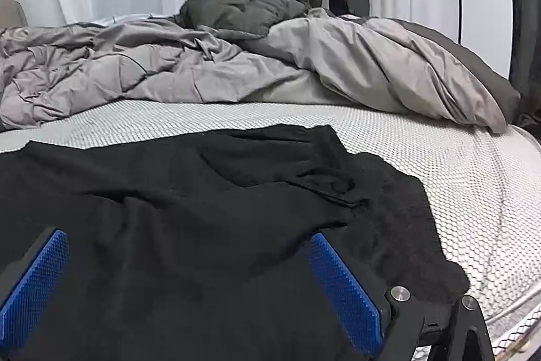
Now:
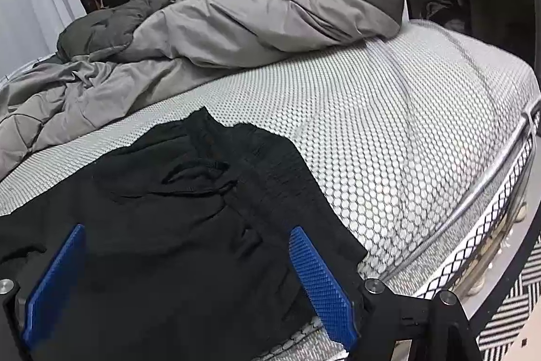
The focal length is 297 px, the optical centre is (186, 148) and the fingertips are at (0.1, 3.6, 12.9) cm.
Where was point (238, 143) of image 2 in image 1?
[364, 170]
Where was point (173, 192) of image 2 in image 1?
[305, 191]
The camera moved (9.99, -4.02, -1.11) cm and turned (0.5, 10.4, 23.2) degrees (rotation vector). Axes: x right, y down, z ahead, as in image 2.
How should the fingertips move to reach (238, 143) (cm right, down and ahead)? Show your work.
Same point in image 1: (364, 170)
Lens distortion: too large to triangulate
Depth by eye: about 37.5 cm
Right of the camera = (x - centre x) * depth / focal length = (238 - 186) * 37.5 / 297 = 6.6 cm
Down from the camera = (y - centre y) * depth / focal length = (143 - 148) * 37.5 / 297 = -0.6 cm
Offset = (right, down, depth) - fingertips = (6.6, -0.6, 37.5) - (0.1, 3.6, 12.9) = (6.5, -4.2, 24.6) cm
Would the fingertips close on that exact spot? no
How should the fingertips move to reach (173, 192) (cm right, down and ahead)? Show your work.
Same point in image 1: (305, 191)
Lens distortion: too large to triangulate
Depth by eye: about 32.5 cm
Right of the camera = (x - centre x) * depth / focal length = (173 - 186) * 32.5 / 297 = -1.4 cm
Down from the camera = (y - centre y) * depth / focal length = (192 - 148) * 32.5 / 297 = 4.8 cm
Offset = (right, down, depth) - fingertips = (-1.4, 4.8, 32.5) - (0.1, 3.6, 12.9) = (-1.5, 1.2, 19.6) cm
Would the fingertips close on that exact spot? no
